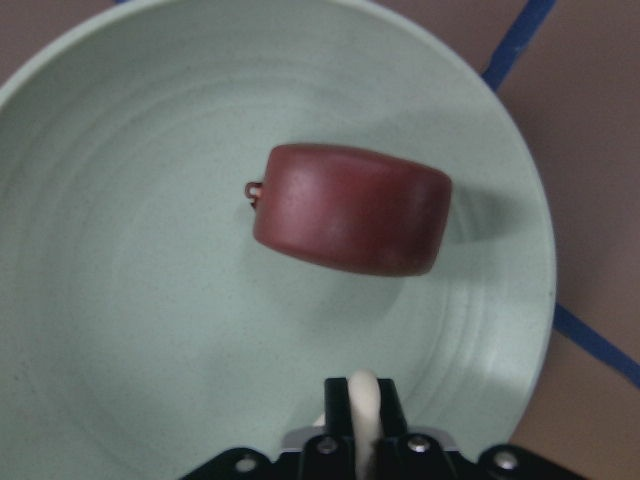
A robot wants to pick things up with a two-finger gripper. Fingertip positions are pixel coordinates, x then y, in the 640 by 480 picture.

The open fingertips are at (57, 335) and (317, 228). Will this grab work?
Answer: No

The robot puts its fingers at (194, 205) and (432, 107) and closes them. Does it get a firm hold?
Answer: No

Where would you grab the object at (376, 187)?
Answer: [[314, 289], [354, 119]]

